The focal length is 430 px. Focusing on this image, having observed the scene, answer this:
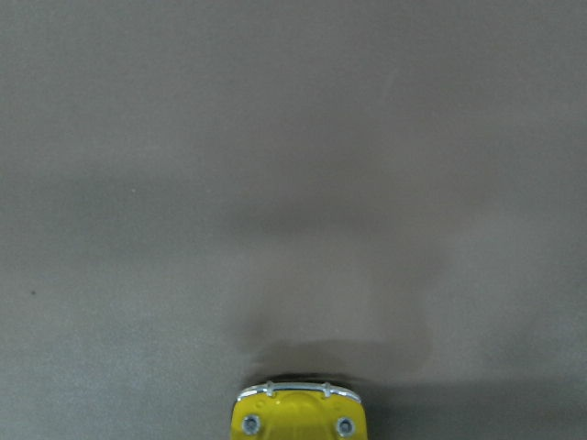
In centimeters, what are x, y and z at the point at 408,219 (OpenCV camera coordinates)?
(3.4, -0.1, 12.7)

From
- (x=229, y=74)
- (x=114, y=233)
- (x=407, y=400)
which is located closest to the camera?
(x=229, y=74)

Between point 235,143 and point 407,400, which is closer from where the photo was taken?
point 235,143

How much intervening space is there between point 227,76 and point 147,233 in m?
0.054

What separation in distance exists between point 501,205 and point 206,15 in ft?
0.313

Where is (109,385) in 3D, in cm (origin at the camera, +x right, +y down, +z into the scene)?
(-7.0, 6.3, 16.2)

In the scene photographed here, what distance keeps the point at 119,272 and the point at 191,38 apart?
77mm

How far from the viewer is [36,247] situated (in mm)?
135

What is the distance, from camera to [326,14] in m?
0.102

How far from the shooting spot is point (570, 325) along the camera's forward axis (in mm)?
143

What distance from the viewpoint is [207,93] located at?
112mm

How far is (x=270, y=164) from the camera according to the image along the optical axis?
0.120 meters

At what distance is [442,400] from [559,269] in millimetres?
65

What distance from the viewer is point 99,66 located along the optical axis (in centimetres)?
11.0

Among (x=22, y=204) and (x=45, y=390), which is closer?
(x=22, y=204)

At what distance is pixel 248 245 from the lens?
133 millimetres

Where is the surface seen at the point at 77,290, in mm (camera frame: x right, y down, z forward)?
(-72, 23, 142)

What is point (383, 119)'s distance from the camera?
0.114 m

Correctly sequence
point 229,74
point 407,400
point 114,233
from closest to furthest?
1. point 229,74
2. point 114,233
3. point 407,400

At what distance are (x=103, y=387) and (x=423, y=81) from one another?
155mm

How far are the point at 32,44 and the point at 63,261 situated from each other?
2.59 inches

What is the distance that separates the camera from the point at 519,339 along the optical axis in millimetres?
146

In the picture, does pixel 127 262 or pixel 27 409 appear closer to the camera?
pixel 127 262
